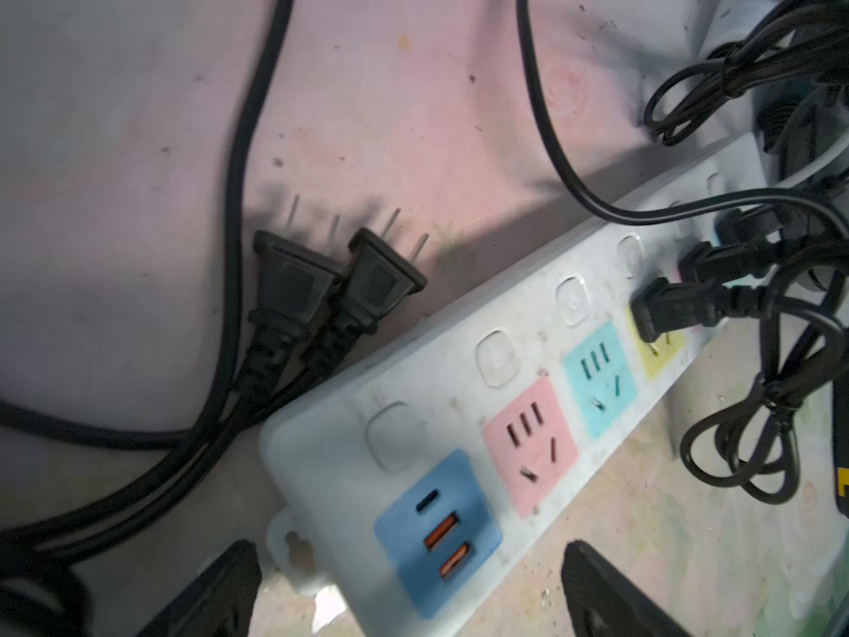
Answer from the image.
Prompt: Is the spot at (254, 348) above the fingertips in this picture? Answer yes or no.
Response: Yes.

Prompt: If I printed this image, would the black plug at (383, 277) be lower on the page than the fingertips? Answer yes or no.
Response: No.

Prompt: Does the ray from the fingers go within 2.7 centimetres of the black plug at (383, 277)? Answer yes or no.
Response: No.

